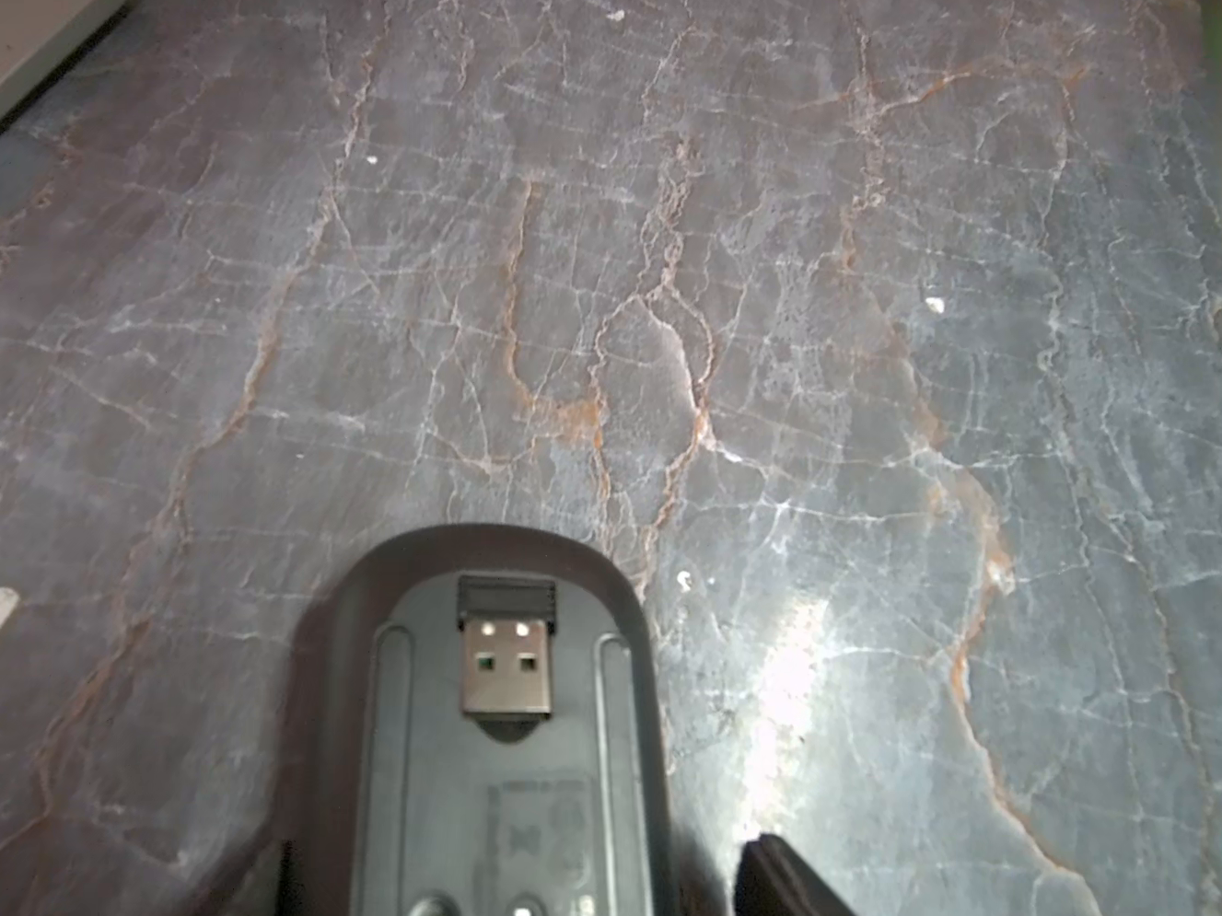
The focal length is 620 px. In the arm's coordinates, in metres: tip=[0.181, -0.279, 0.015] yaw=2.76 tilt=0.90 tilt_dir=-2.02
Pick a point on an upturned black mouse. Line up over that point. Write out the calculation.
Upturned black mouse: pixel (503, 831)
Where the gripper would land: (520, 867)
Gap right in the image: about -0.003 m
Gap up in the image: about 0.005 m
Image right, in the arm's axes = (cos(yaw), sin(yaw)) = (cos(2.76), sin(2.76)) = (-0.928, 0.372)
Image up, in the arm's axes = (-sin(yaw), cos(yaw)) = (-0.372, -0.928)
Move = gap right * image right + gap up * image up = -0.003 * (-0.928, 0.372) + 0.005 * (-0.372, -0.928) = (0.001, -0.006) m
Target = tip + move = (0.181, -0.279) + (0.001, -0.006) = (0.182, -0.285) m
Length of the move = sqrt(0.001^2 + (-0.006)^2) = 0.006 m
Lined up to begin with (within 0.02 m)? 0.006 < 0.02, so yes
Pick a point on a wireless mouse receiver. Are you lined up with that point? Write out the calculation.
Wireless mouse receiver: pixel (505, 658)
Where the gripper would land: (520, 867)
Gap right in the image: about -0.003 m
Gap up in the image: about 0.027 m
Image right, in the arm's axes = (cos(yaw), sin(yaw)) = (cos(2.76), sin(2.76)) = (-0.928, 0.372)
Image up, in the arm's axes = (-sin(yaw), cos(yaw)) = (-0.372, -0.928)
Move = gap right * image right + gap up * image up = -0.003 * (-0.928, 0.372) + 0.027 * (-0.372, -0.928) = (-0.007, -0.026) m
Target = tip + move = (0.181, -0.279) + (-0.007, -0.026) = (0.174, -0.305) m
Length of the move = sqrt((-0.007)^2 + (-0.026)^2) = 0.027 m
Lined up (within 0.02 m)? 0.027 >= 0.02, so no
